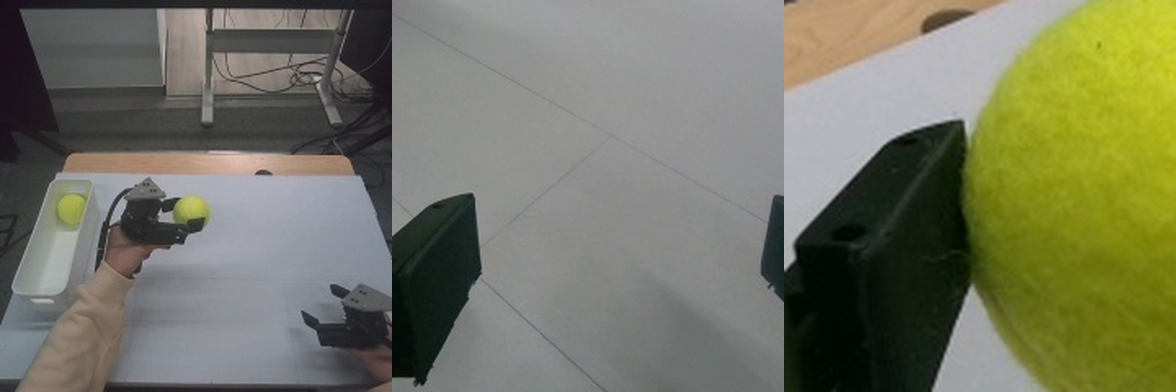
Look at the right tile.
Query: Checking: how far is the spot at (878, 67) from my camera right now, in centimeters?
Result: 39.4 centimeters.
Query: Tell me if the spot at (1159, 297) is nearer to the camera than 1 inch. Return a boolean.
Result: False
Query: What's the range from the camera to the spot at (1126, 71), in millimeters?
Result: Roughly 64 millimeters.
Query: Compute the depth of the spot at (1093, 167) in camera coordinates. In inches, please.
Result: Around 2.5 inches.
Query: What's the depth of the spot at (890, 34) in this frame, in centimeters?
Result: Around 45.5 centimeters.
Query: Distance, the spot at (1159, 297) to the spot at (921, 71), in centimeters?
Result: roughly 34.3 centimeters
